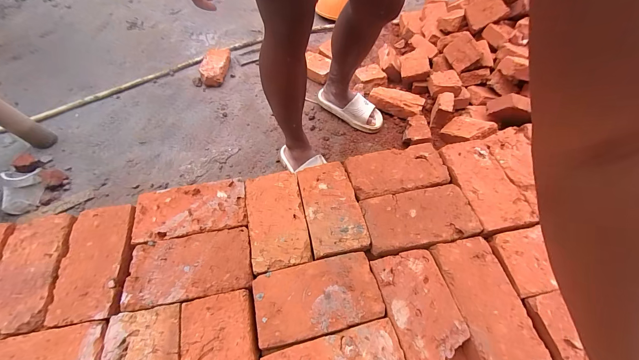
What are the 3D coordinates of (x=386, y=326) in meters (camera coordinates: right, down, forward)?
(0.099, 0.217, 0.407)

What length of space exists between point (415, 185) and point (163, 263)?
47.3 cm

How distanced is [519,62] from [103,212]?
4.129 ft

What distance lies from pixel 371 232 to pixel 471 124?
0.701 meters

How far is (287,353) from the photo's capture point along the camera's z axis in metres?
0.389

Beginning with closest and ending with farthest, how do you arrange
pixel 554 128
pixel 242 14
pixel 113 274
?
pixel 554 128 < pixel 113 274 < pixel 242 14

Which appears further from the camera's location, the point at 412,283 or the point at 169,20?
the point at 169,20

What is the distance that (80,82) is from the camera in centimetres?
122.1

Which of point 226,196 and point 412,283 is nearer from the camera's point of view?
point 412,283

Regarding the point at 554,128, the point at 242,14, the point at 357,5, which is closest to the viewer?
the point at 554,128

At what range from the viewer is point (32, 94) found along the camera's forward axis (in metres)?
1.165

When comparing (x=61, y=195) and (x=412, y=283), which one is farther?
(x=61, y=195)

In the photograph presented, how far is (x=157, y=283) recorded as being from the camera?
0.437m

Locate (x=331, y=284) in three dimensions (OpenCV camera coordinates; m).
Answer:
(0.020, 0.167, 0.438)

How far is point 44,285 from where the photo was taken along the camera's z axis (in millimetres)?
432

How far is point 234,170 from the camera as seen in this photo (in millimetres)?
947

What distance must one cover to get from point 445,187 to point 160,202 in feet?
1.785

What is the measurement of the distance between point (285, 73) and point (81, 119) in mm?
985

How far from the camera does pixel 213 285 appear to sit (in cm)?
44.0

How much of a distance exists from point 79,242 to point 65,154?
0.747 m

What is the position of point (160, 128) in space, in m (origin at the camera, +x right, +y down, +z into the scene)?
(-0.617, -0.201, 1.064)

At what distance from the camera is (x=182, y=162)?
3.167 feet

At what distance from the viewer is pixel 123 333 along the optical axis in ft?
1.301
